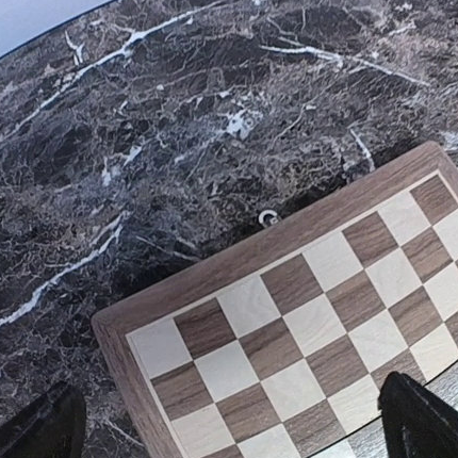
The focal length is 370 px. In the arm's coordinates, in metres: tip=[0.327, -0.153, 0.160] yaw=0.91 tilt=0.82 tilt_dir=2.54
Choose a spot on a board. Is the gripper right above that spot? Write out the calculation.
Board: at (254, 358)
Spot straight below the gripper: (245, 378)
Gap right in the picture: about 0.006 m
Gap up in the picture: about 0.012 m
Picture right, in the arm's axes = (cos(yaw), sin(yaw)) = (cos(0.91), sin(0.91)) = (0.614, 0.790)
Picture up, in the arm's axes = (-sin(yaw), cos(yaw)) = (-0.790, 0.614)
Move = gap right * picture right + gap up * picture up = 0.006 * (0.614, 0.790) + 0.012 * (-0.790, 0.614) = (-0.006, 0.012) m
Goal = tip + move = (0.327, -0.153) + (-0.006, 0.012) = (0.321, -0.141) m
Distance to move = sqrt((-0.006)^2 + 0.012^2) = 0.013 m
Lined up (within 0.02 m)? 0.013 < 0.02, so yes
